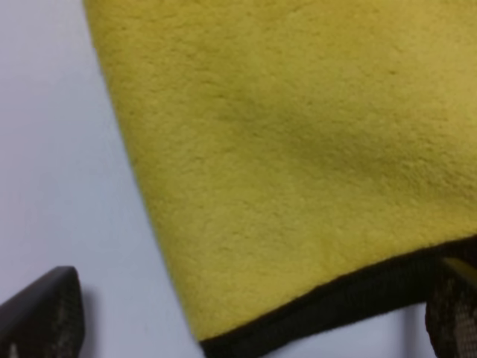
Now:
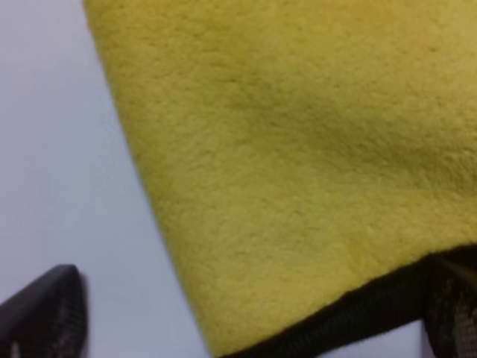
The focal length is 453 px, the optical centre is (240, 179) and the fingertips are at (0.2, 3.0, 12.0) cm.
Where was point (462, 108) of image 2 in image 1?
[416, 124]
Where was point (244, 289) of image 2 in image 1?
[225, 280]
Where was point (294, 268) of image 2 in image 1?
[271, 264]
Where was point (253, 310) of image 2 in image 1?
[233, 299]
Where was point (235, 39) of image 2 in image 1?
[223, 61]
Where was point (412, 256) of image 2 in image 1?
[377, 256]
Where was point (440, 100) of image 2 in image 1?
[397, 117]
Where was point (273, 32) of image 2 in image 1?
[256, 55]
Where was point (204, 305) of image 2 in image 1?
[190, 293]
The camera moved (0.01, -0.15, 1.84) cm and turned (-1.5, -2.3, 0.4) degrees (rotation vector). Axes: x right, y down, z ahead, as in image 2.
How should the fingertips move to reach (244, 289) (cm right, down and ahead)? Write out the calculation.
Same point in image 1: (225, 280)
Lens distortion: small, but the parallax is too slight for a reliable depth
Depth by eye ≈ 11.5 cm
Right of the camera = (x - centre x) * depth / focal length = (244 - 240) * 11.5 / 453 = 0.1 cm
Down from the camera = (y - centre y) * depth / focal length = (289 - 179) * 11.5 / 453 = 2.8 cm
Offset = (right, down, depth) - fingertips = (0.1, 2.8, 11.5) - (0.2, 3.0, 12.0) = (-0.1, -0.2, -0.5) cm
Is that point where the fingertips would close? yes
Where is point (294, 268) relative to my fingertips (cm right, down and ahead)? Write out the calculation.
Same point in image 1: (271, 264)
Lens distortion: small, but the parallax is too slight for a reliable depth
Depth by eye ≈ 11.6 cm
Right of the camera = (x - centre x) * depth / focal length = (294 - 240) * 11.6 / 453 = 1.4 cm
Down from the camera = (y - centre y) * depth / focal length = (268 - 179) * 11.6 / 453 = 2.3 cm
Offset = (right, down, depth) - fingertips = (1.4, 2.3, 11.6) - (0.2, 3.0, 12.0) = (1.2, -0.7, -0.4) cm
Is that point where the fingertips would close? yes
